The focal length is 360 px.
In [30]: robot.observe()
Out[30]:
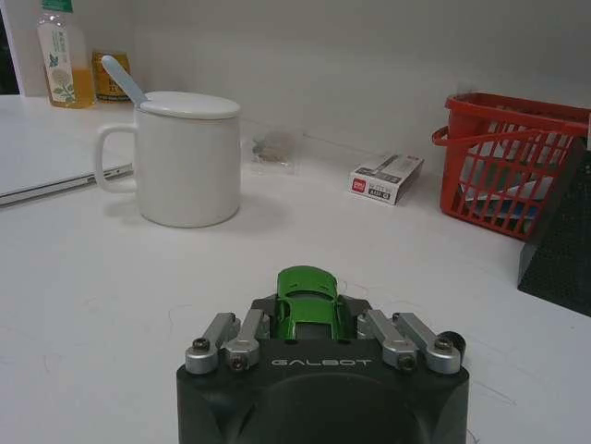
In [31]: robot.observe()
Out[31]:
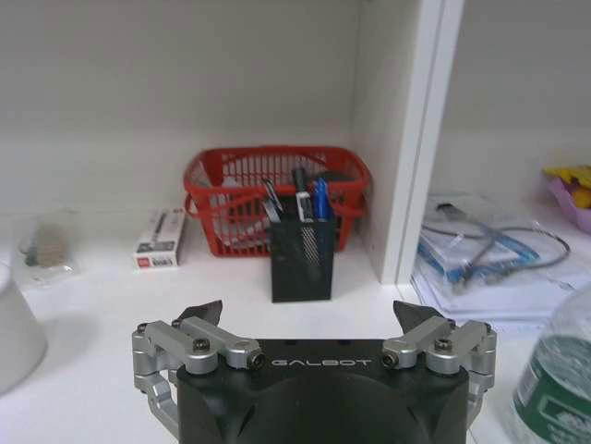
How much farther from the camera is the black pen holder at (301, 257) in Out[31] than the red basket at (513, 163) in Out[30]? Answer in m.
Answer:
0.079 m
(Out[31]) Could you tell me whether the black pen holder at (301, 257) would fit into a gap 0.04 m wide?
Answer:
No
